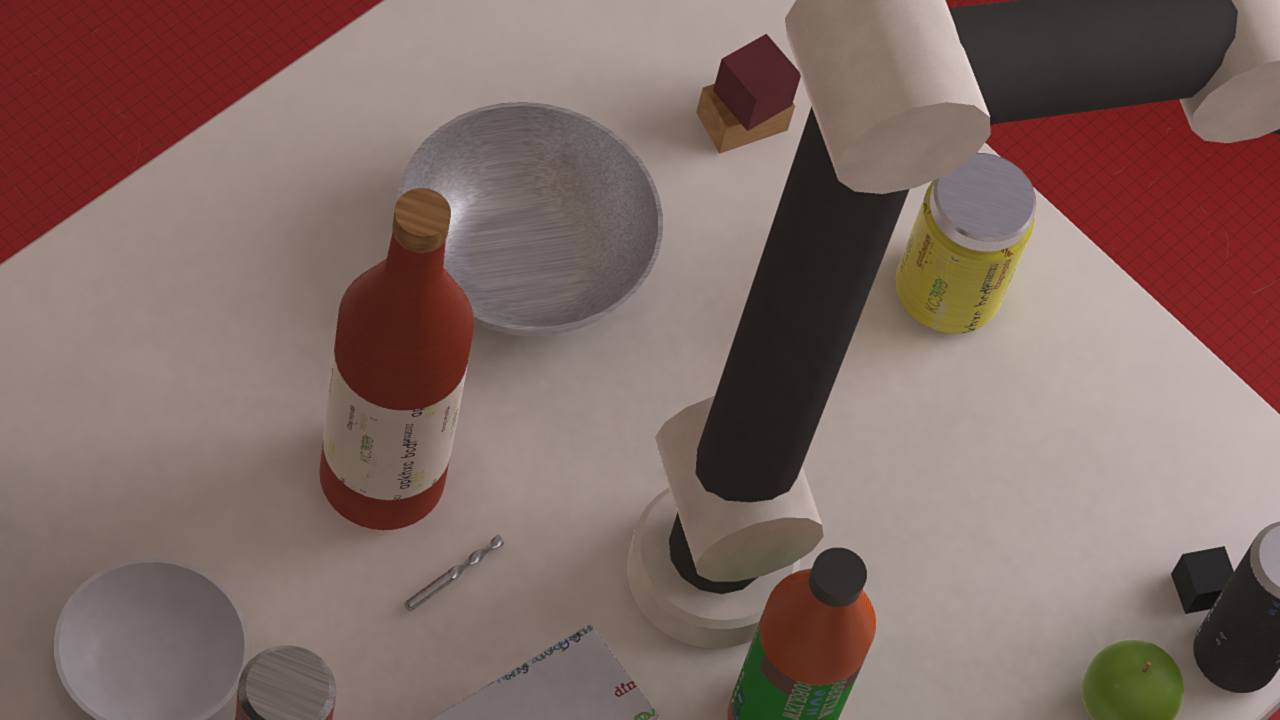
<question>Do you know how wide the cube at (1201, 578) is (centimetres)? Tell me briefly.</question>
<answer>Somewhere near 4 cm.</answer>
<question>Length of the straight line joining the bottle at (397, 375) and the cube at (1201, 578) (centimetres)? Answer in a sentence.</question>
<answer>It comes to 52 cm.</answer>
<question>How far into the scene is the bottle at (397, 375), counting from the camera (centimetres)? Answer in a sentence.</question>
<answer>The camera is 202 cm from the bottle at (397, 375).</answer>
